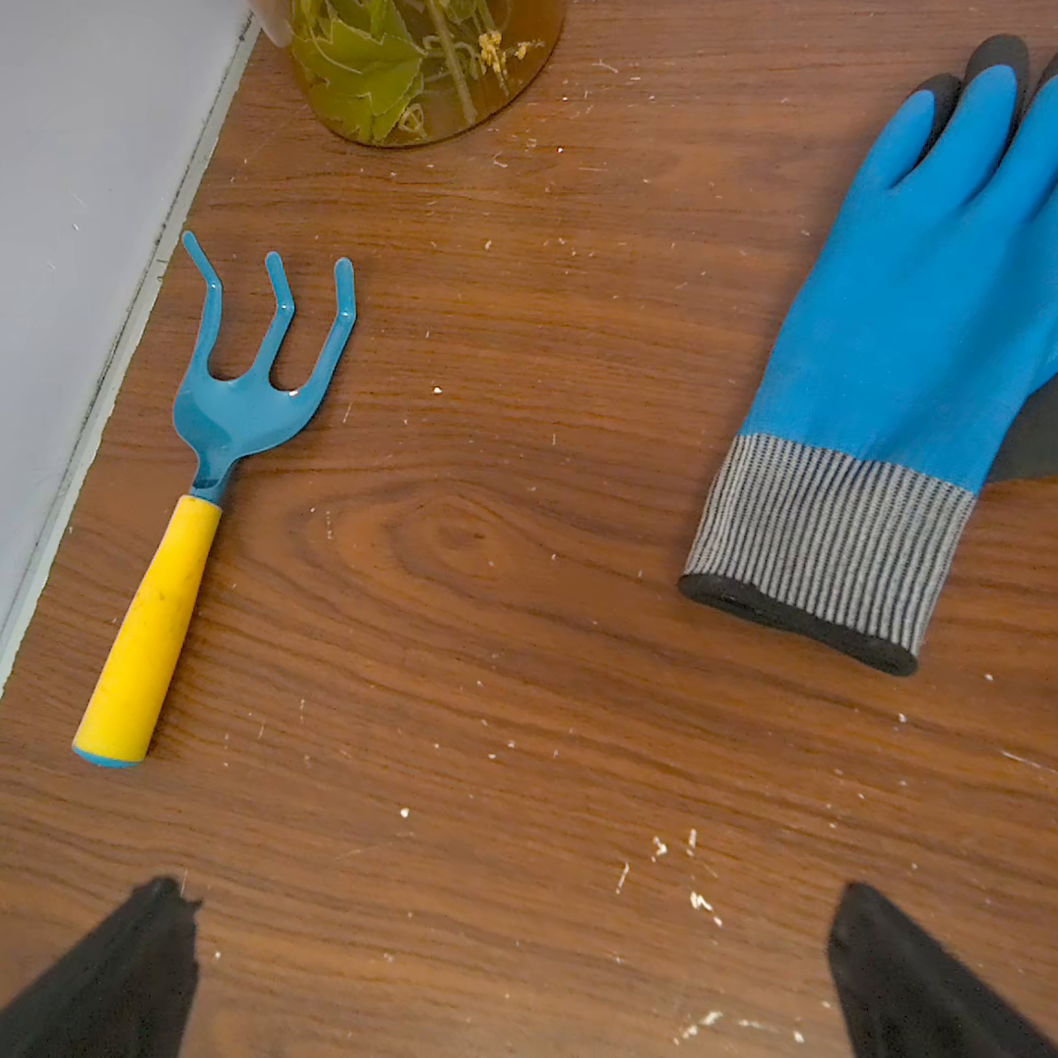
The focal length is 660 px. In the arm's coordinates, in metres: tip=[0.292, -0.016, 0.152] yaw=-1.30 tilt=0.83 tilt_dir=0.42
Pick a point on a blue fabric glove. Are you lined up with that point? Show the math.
Blue fabric glove: at (934, 316)
Going straight down, the gripper lands at: (566, 823)
Offset right in the picture ~ 0.139 m
Offset up in the picture ~ 0.158 m
Picture right, in the arm's axes = (cos(yaw), sin(yaw)) = (cos(-1.30), sin(-1.30)) = (0.267, -0.964)
Picture up, in the arm's axes = (-sin(yaw), cos(yaw)) = (0.964, 0.267)
Move = offset right * picture right + offset up * picture up = 0.139 * (0.267, -0.964) + 0.158 * (0.964, 0.267) = (0.189, -0.092) m
Target = tip + move = (0.292, -0.016) + (0.189, -0.092) = (0.481, -0.108) m
Distance to move = sqrt(0.189**2 + (-0.092)**2) = 0.210 m
Lined up (within 0.02 m)? 0.210 >= 0.02, so no
